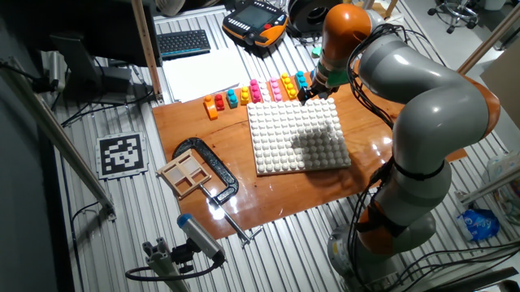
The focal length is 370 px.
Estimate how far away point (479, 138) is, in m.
0.72
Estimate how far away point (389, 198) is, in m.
0.90
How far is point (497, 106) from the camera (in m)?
0.72
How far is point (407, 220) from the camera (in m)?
0.88
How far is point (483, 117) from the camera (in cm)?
69.8
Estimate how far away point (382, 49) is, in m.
0.85
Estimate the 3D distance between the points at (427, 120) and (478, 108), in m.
0.10
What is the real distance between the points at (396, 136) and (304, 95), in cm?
52.6
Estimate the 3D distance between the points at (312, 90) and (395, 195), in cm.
48.9
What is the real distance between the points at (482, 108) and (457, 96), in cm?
4.9
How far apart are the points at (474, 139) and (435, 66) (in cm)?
18.4
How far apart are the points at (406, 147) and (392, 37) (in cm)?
29.1
